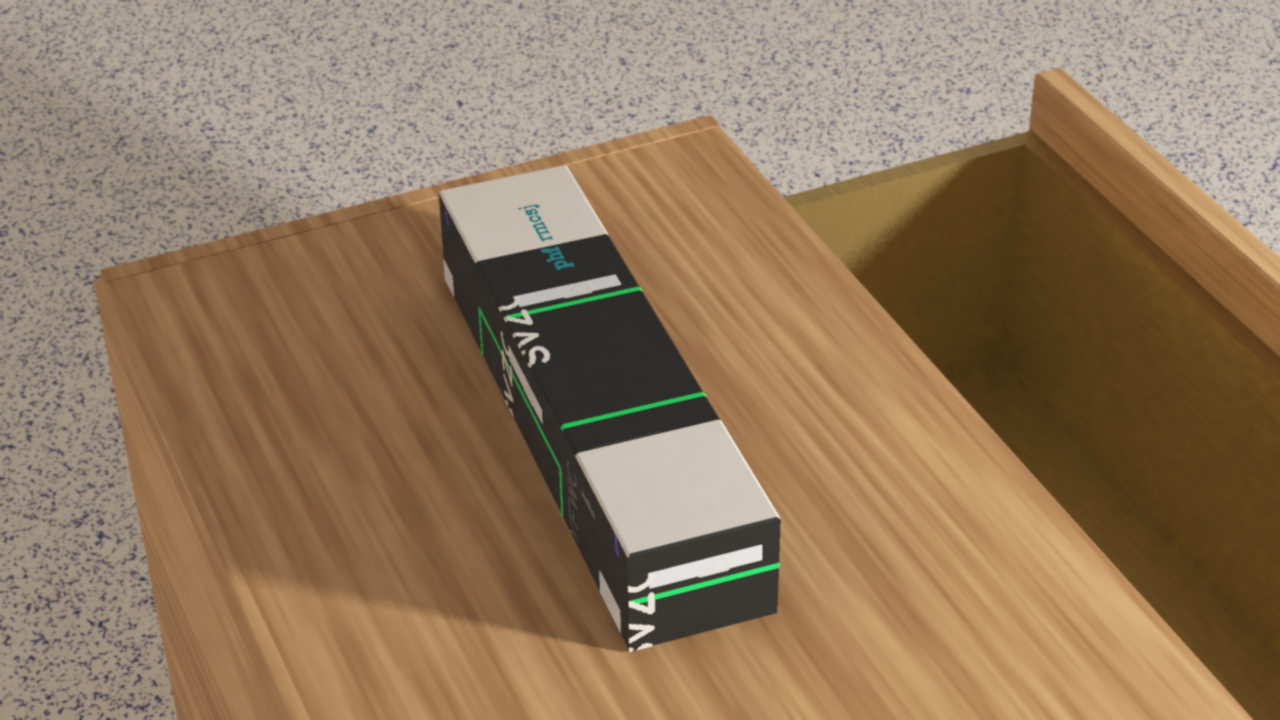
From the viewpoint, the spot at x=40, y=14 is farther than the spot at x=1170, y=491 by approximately 65.9 centimetres.
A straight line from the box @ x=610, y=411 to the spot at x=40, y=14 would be 98.8 centimetres long.
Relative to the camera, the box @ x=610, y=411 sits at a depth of 68.4 centimetres.
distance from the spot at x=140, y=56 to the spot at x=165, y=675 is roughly 56.7 centimetres
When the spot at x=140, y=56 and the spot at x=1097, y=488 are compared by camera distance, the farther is the spot at x=140, y=56.
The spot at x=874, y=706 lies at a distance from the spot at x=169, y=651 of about 35.5 centimetres.
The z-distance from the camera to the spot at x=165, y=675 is 107.3 centimetres.
